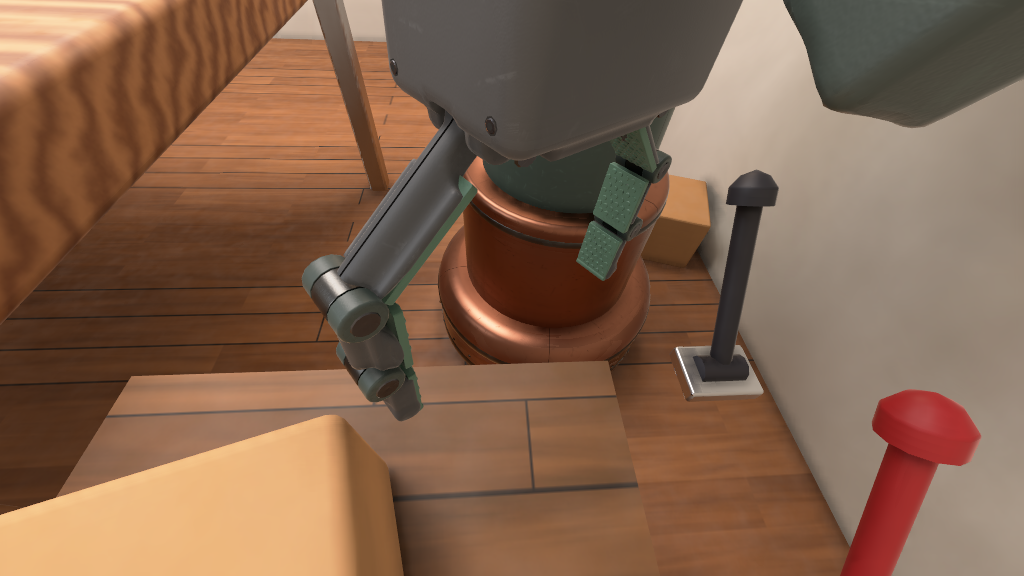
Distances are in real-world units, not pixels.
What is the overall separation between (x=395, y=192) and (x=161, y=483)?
0.151 meters

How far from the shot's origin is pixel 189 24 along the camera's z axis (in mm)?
378

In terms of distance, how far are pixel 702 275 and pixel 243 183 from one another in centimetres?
159.2

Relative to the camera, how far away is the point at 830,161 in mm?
733

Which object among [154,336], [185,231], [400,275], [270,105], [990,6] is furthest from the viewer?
[270,105]

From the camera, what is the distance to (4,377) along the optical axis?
0.832 metres

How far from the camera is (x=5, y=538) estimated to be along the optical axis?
0.129 metres

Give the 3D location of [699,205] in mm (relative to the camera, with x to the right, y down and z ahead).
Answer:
(543, -239, 1055)

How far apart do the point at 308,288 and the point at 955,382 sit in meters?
0.856

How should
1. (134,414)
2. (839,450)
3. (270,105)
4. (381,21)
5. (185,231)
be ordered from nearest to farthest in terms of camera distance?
1. (134,414)
2. (839,450)
3. (185,231)
4. (270,105)
5. (381,21)

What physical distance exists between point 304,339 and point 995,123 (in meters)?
1.313

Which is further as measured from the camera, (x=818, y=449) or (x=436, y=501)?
(x=818, y=449)

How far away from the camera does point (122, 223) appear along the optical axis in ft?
3.765

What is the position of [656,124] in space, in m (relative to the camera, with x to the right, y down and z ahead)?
(0.194, -0.219, 0.488)

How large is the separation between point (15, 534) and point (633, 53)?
25.6cm

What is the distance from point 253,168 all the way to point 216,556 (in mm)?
1588

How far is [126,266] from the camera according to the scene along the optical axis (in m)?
1.044

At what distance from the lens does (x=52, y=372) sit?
2.769 feet

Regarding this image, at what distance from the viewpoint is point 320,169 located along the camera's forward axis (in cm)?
136.9

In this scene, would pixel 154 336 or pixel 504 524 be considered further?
pixel 154 336

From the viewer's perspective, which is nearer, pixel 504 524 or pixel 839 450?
pixel 504 524

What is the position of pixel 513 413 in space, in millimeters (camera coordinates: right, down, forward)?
(1, 92, 265)

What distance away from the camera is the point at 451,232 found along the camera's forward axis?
1194 mm
